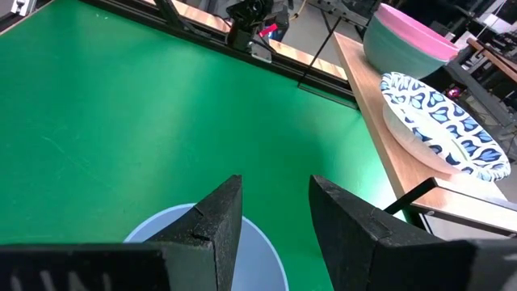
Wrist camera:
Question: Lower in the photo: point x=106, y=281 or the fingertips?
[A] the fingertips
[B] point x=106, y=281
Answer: [B]

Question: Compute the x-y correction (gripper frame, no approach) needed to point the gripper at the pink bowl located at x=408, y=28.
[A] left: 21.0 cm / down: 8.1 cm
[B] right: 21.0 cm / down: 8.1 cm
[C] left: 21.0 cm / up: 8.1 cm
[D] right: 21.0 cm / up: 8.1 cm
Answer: [D]

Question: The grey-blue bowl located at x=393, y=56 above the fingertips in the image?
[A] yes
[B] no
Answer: [A]

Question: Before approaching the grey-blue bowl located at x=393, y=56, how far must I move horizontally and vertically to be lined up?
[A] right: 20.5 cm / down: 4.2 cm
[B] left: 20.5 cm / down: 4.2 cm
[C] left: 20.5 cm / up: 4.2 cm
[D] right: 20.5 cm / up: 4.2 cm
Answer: [D]

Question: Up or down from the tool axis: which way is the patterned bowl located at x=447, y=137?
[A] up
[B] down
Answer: [B]

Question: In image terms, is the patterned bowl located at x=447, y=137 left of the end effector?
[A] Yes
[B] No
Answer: [B]

